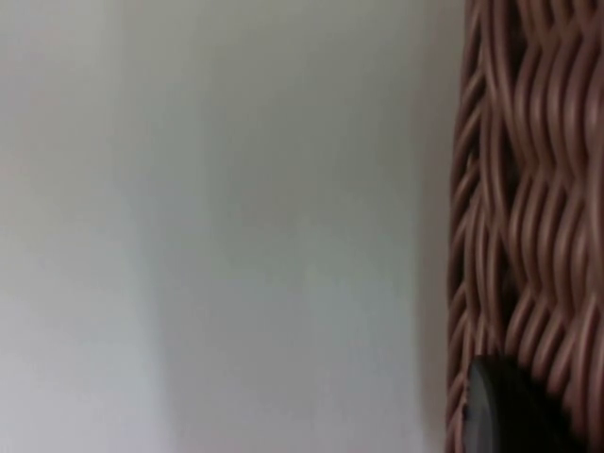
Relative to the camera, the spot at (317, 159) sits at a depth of 19.8 centimeters.
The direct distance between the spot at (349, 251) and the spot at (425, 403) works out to 7.0 centimeters.
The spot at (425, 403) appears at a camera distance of 22.6 centimeters.
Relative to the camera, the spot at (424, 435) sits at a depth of 22.8 centimeters.
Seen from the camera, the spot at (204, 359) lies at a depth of 19.4 centimeters.
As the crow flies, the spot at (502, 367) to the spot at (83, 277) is 12.3 centimeters.
